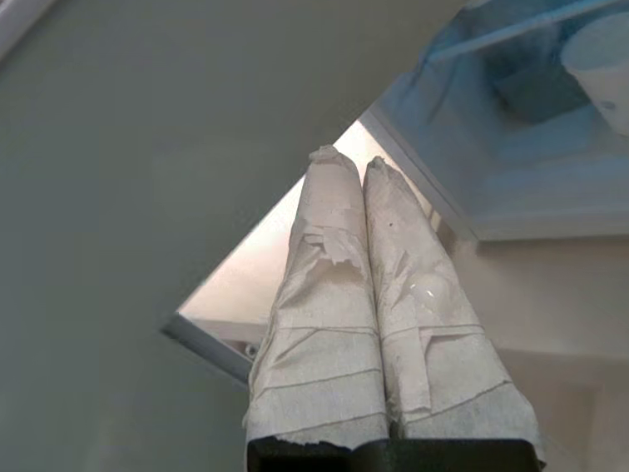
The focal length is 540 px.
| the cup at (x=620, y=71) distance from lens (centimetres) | 44.9 |
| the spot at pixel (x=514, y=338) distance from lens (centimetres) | 52.3 |
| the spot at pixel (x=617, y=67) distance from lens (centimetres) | 44.8 |
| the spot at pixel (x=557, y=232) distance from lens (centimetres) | 53.0 |
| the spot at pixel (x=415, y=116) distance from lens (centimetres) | 53.5 |
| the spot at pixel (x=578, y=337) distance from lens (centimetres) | 48.2 |
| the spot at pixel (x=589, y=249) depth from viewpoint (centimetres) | 52.2 |
